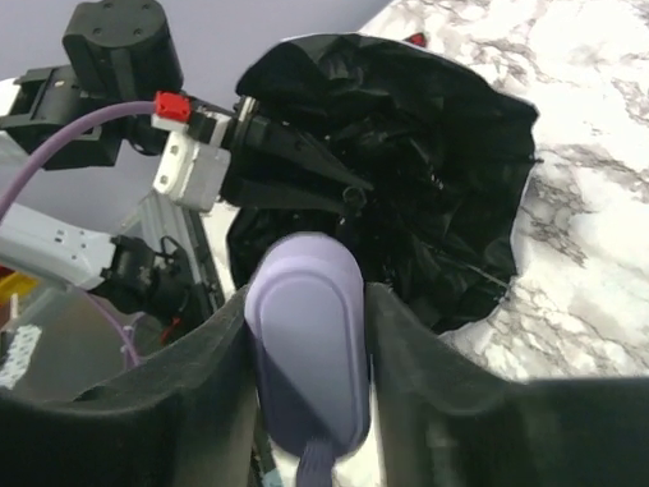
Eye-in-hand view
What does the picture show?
A robot arm with a dark gripper reaches toward crumpled black material on a marble-patterned surface, with a pale rounded object close to the camera.
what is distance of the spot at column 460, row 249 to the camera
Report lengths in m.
0.478 m.
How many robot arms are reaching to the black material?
One
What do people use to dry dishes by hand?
A dish towel
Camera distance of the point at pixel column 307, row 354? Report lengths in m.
0.119 m.
